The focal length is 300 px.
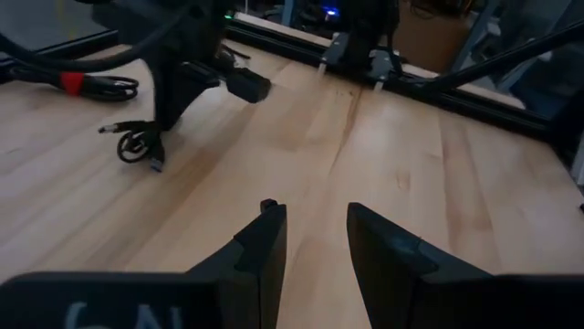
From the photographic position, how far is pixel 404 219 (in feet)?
1.008

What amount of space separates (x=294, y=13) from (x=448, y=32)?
45.41 inches

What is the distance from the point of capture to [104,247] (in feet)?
0.729

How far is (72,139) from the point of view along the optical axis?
29.9 centimetres

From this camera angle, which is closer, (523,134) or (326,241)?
(326,241)

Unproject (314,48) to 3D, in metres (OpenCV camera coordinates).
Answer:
(0.041, -0.239, 0.595)

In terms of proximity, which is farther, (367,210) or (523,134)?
(523,134)

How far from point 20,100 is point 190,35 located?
0.770 ft

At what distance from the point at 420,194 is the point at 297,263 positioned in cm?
18.1

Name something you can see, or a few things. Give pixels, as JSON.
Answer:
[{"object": "red tie", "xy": [78, 85]}]

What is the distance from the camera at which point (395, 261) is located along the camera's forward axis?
0.226 ft

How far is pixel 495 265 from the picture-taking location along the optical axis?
28.5cm

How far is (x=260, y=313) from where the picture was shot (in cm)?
6.3

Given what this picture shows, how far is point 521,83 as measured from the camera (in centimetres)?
159.4

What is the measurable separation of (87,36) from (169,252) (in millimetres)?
404

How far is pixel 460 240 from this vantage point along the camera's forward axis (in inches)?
11.82

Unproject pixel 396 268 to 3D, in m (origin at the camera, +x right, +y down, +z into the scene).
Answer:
(0.024, 0.024, 0.069)
